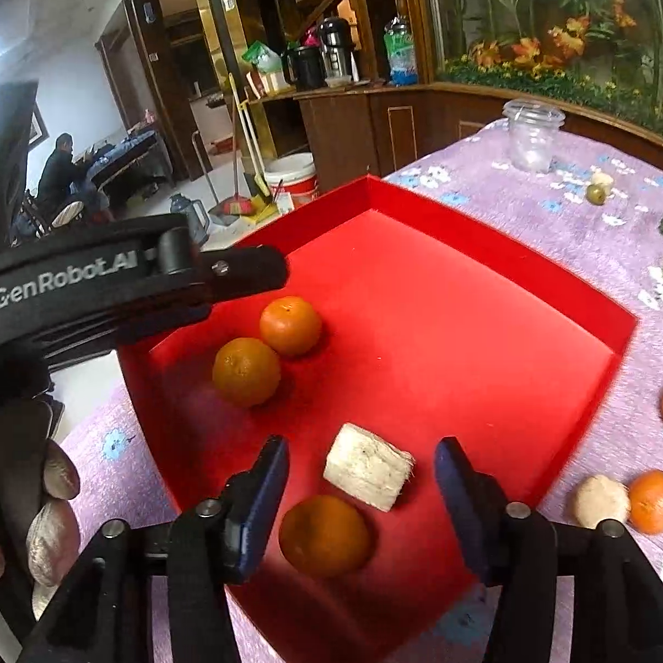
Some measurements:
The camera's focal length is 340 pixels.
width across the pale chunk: 3 cm
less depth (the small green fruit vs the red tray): The red tray
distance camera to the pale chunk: 13 cm
